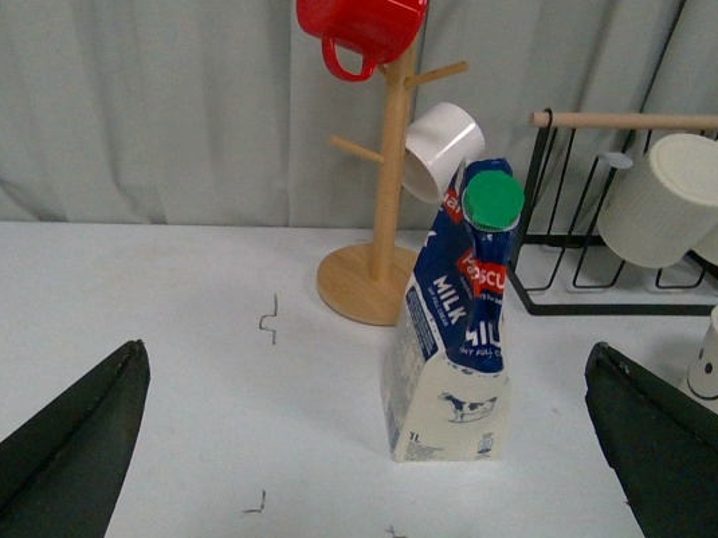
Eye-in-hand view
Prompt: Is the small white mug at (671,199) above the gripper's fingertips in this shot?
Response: Yes.

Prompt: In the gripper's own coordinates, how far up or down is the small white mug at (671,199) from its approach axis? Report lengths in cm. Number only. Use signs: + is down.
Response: 11.6

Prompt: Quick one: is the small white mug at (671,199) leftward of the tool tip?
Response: No.

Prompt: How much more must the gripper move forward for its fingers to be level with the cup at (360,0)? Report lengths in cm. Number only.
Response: 30.5

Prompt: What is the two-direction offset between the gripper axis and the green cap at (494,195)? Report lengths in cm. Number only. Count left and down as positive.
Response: (-8.8, 5.3)

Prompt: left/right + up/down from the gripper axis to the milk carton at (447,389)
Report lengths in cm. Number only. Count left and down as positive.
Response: (-7.4, 17.0)

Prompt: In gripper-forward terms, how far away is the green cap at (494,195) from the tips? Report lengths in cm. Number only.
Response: 17.5

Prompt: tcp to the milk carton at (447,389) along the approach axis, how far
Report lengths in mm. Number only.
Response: 152

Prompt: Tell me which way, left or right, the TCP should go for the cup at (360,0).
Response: right

